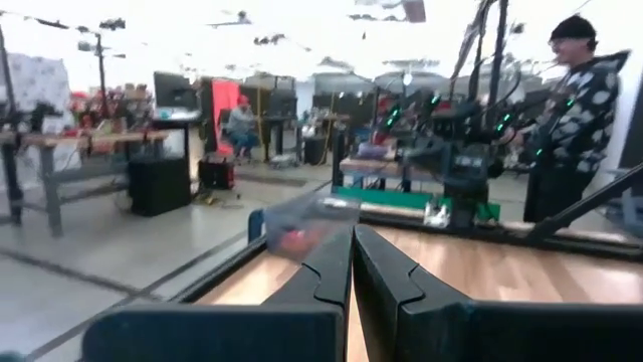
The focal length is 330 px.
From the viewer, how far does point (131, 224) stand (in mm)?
3213

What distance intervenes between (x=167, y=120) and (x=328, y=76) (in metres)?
2.360

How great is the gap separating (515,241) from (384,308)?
73.5 cm

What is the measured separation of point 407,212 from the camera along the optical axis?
85.4cm

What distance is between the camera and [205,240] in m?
2.895

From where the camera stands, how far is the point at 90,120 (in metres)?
3.572

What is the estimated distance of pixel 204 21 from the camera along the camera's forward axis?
463.1 centimetres

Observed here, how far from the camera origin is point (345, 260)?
0.077 meters

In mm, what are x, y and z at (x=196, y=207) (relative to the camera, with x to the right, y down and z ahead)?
(-1499, 282, 3831)

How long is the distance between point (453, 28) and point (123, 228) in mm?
4595

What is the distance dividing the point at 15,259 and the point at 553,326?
3.383 metres

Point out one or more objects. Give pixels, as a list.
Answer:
- person [568,111]

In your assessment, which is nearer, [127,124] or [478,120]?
[478,120]

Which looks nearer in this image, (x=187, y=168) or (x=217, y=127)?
(x=187, y=168)

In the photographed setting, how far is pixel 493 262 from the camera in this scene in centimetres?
60.0

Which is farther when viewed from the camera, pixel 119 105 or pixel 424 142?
pixel 119 105

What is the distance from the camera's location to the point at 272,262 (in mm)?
579

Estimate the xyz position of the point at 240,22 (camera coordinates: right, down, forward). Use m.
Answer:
(-1.218, -2.364, 4.752)
